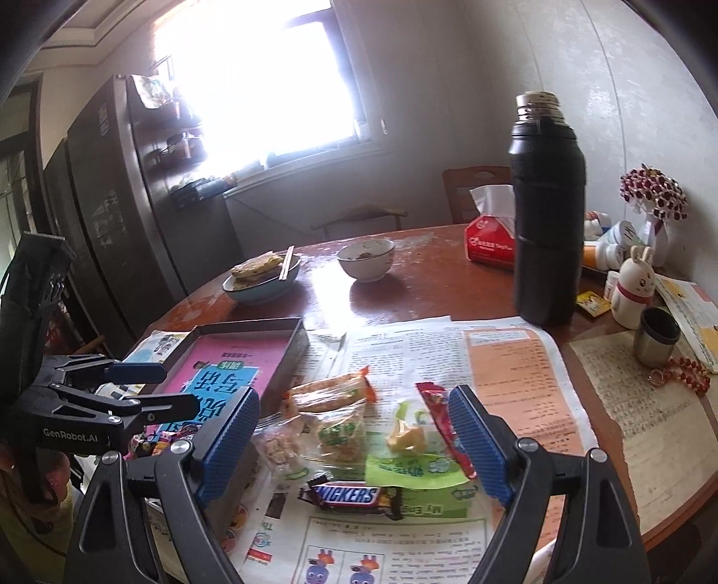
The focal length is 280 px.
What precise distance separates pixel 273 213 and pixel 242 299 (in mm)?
1005

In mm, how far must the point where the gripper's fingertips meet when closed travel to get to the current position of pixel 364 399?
141

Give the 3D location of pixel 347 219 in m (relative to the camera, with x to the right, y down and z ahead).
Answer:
(-0.045, -0.479, 1.336)

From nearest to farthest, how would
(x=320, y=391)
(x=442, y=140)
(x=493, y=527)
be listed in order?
(x=493, y=527) < (x=320, y=391) < (x=442, y=140)

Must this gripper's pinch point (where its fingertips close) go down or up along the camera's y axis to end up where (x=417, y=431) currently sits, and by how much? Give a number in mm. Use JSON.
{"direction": "down", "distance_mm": 58}

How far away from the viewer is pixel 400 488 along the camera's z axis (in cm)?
17.9

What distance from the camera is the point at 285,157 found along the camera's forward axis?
1282 millimetres

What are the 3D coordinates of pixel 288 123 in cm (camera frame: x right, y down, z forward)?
(-36.0, -102.1, 118.8)

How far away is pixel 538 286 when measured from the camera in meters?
0.290

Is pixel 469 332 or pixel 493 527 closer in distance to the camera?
pixel 493 527

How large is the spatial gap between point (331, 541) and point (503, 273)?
47.3 cm

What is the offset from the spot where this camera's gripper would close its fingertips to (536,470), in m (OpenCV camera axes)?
(0.052, 0.009, -0.071)

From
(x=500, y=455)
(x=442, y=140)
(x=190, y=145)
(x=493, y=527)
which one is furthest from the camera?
(x=442, y=140)

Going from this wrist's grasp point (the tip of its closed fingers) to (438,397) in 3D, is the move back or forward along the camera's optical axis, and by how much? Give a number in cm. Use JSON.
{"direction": "forward", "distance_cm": 9.6}

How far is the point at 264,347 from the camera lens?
38.6 centimetres

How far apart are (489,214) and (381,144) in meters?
0.961

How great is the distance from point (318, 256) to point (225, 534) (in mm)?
673

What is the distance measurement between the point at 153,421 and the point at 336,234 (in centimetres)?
135.5

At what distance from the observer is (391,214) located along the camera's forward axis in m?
1.251

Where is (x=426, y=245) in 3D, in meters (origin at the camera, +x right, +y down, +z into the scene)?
(0.171, -0.168, 0.640)

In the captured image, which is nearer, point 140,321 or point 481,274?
point 481,274

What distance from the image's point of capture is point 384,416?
258 mm

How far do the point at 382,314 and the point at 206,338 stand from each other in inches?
11.97

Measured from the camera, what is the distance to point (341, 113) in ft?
3.756

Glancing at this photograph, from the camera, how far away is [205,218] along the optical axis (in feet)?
3.702

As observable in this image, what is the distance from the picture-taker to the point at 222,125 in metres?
1.161

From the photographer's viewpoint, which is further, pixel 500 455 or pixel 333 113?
pixel 333 113
